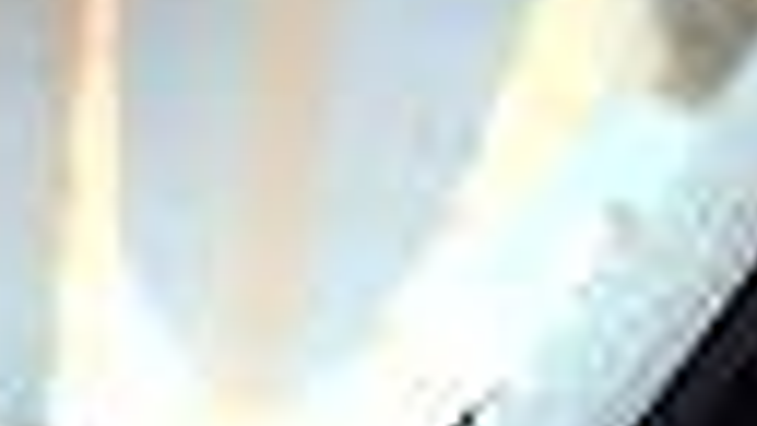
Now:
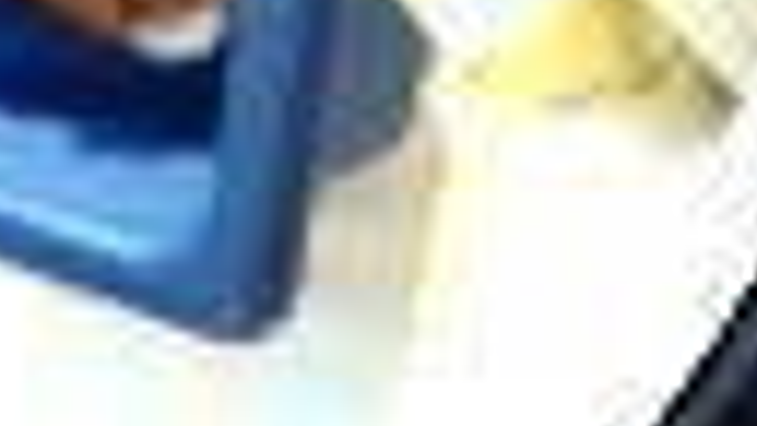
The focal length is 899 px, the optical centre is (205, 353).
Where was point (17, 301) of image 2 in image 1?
out of view
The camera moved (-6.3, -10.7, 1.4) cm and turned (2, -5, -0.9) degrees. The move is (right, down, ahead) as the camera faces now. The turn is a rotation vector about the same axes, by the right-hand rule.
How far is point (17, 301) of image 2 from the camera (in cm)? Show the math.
Match in image 1: out of view, so can't triangulate
Depth ≈ 31.7 cm
